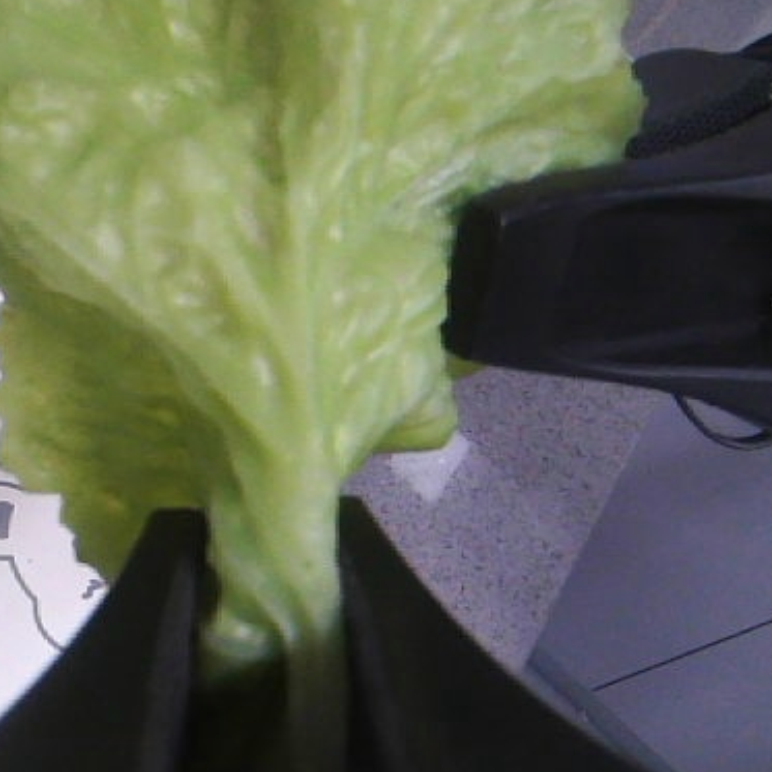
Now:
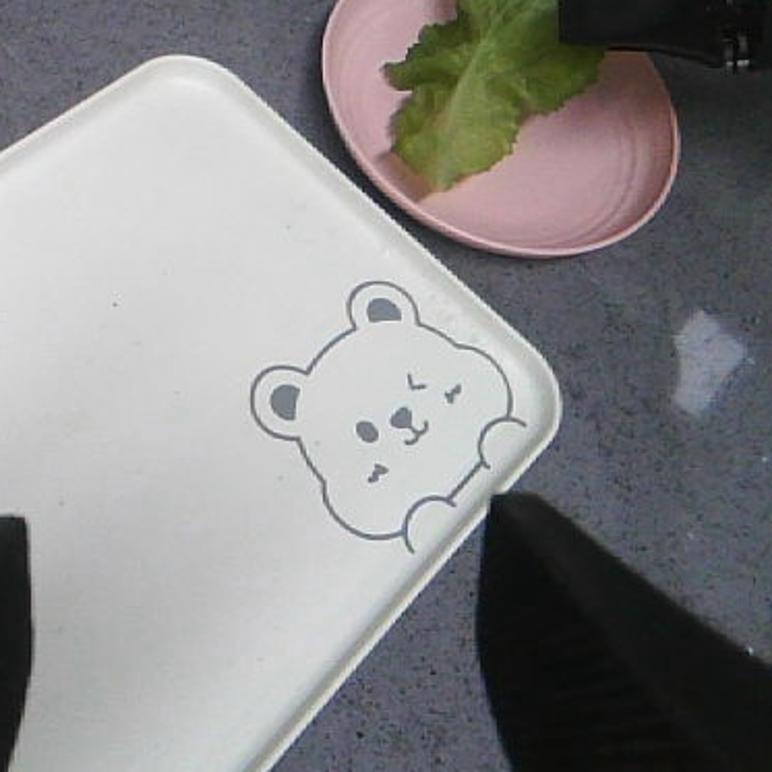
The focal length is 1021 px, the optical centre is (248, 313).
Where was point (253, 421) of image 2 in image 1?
out of view
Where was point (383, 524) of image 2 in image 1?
hidden
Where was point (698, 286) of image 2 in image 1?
hidden
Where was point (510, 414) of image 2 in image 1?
hidden
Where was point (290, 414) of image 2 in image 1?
[4, 532]
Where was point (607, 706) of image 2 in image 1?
on the gripper
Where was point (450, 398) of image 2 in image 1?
hidden
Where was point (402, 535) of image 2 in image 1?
hidden
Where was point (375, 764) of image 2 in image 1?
out of view
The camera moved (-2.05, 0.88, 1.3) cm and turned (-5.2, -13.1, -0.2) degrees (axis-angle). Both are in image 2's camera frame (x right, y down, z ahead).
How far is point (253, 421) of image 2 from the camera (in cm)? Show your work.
Match in image 1: out of view, so can't triangulate
Estimated depth ≈ 44.8 cm
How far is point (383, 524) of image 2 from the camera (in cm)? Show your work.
Match in image 1: hidden, so can't triangulate
Estimated depth ≈ 43.7 cm
